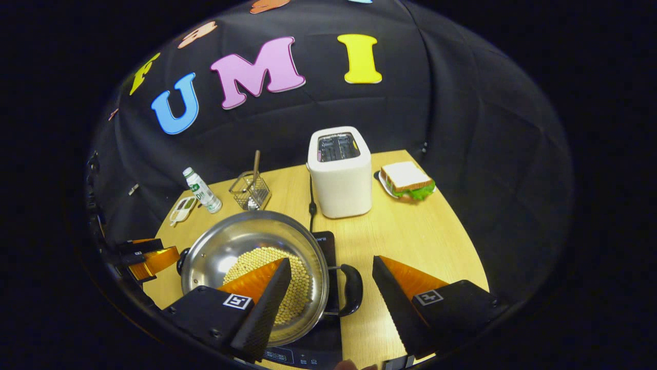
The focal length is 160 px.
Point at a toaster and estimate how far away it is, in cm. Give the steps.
Pixel: (339, 172)
Edge pixels: (311, 176), (371, 168)
Span in pixels = sqrt((371 - 311)**2 + (176 - 168)**2) = 61 px
Actual span ~ 11.3 cm
Depth = focal length * actual span / span in pixels = 160 * 11.3 / 61 = 29.6 cm
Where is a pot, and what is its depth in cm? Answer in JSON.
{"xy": [226, 250], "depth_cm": 26.9}
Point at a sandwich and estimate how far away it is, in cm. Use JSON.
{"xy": [407, 180], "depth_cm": 37.4}
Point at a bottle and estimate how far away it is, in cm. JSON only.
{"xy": [201, 190], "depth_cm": 44.3}
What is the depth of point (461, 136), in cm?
55.3
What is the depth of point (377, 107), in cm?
63.2
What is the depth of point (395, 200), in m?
0.394
